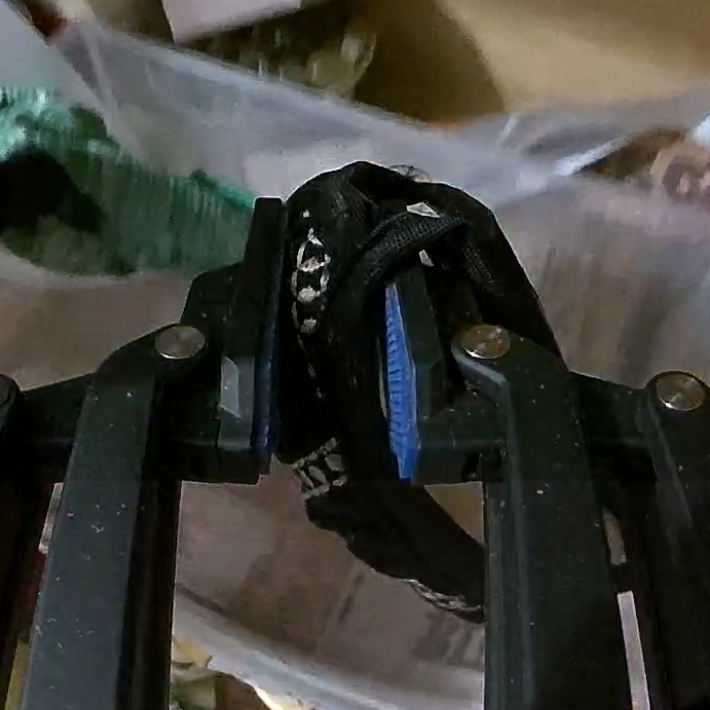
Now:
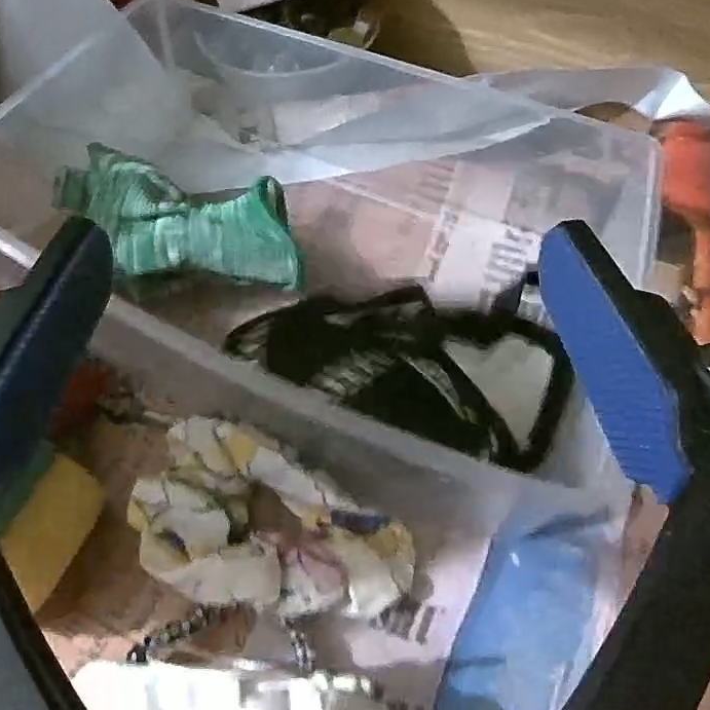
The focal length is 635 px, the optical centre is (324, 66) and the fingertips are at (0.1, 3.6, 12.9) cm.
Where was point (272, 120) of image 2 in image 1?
[241, 173]
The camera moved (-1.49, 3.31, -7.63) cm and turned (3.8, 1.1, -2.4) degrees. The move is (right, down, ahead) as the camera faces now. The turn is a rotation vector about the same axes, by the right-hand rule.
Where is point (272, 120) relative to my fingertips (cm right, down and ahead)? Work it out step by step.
Match in image 1: (241, 173)
Lens distortion: small
Corrected for the turn = (241, 173) rotated by (-3.8, -1.1, 2.4) degrees = (222, 213)
Shift in y = 213 - 120 = 93 px
Pixels from centre = 213 - 66 = 147 px
Depth = (focal length · move down - pixels from centre · move ahead) / shift = (635 · 3.31 - 147 · (-7.63)) / 93 = (2101.85 - (-1121.61)) / 93 = 3223.46 / 93 = 34.7 cm
Right of the camera = (x - centre x) · depth / focal length = (272 - 324) · 34.7 / 635 = -2.8 cm
Down from the camera = (y - centre y) · depth / focal length = (120 - 66) · 34.7 / 635 = 3.0 cm
From the fingertips = (right, down, depth) - fingertips = (-2.8, 3.0, 34.7) - (0.1, 3.6, 12.9) = (-2.9, -0.6, 21.8) cm
Would closing now pinch that exact spot? no
